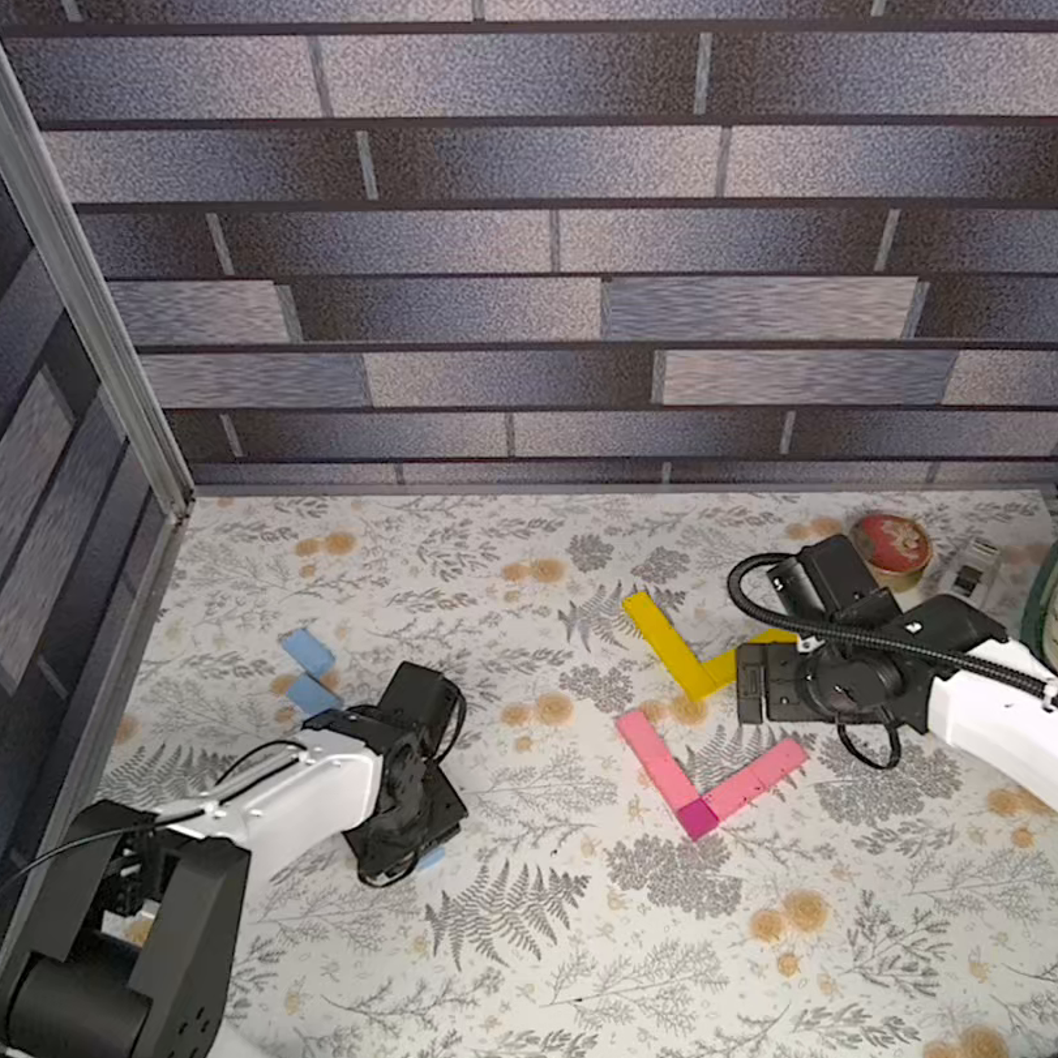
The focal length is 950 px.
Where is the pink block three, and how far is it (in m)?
(669, 774), 0.971 m
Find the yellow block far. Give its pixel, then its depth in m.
(651, 621), 1.097 m
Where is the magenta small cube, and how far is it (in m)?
(698, 817), 0.942 m
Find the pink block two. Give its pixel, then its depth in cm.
(736, 792), 96.1 cm
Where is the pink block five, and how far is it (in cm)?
(645, 741), 100.4 cm
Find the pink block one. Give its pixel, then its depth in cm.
(774, 766), 98.0 cm
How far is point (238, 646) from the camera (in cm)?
108.3
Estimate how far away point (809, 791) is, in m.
0.97
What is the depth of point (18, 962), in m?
0.46
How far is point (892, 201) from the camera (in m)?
0.98
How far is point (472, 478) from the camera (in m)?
1.27
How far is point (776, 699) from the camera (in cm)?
76.8
